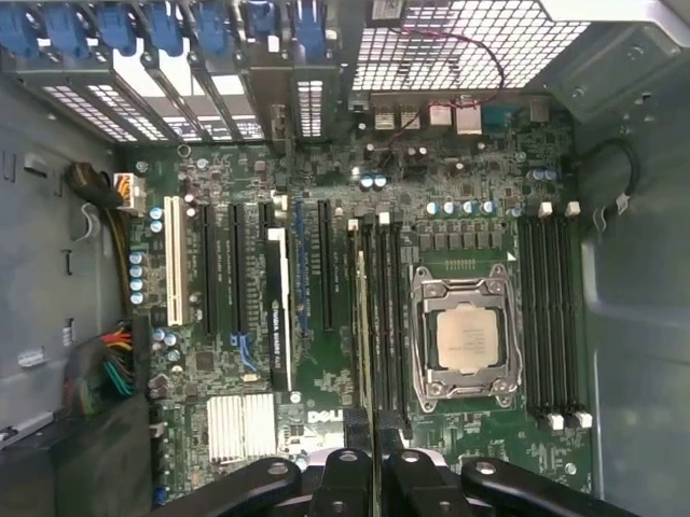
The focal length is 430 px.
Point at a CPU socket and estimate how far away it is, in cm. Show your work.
Location: (466, 349)
Edges: (463, 279), (468, 397)
Size in pixels = sqrt((468 - 463)^2 + (397 - 279)^2) = 118 px
True size: about 8.2 cm
Distance from the camera = focal length * true size / size in pixels = 430 * 8.2 / 118 = 29.9 cm
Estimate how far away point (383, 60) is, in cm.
23.1
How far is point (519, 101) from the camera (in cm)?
28.9
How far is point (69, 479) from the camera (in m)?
0.186
